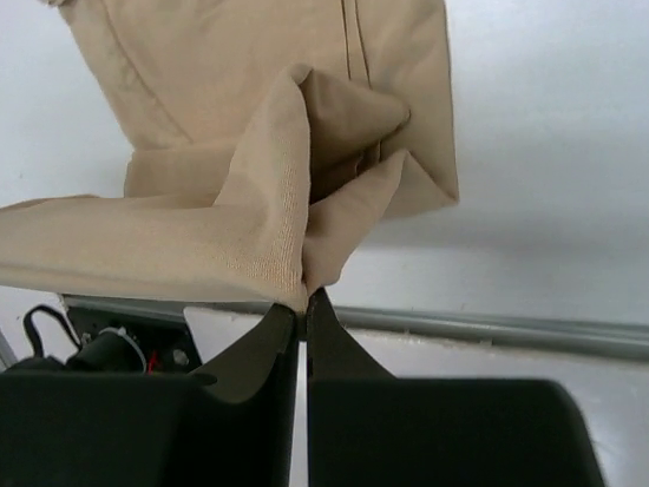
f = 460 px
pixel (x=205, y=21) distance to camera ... 28.7 centimeters
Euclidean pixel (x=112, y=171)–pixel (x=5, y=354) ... 49.4 centimeters
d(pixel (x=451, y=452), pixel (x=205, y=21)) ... 30.9 centimeters
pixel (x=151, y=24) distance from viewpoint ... 30.5 centimeters
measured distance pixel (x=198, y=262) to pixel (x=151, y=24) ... 22.6 centimeters
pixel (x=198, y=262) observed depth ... 15.5 centimeters
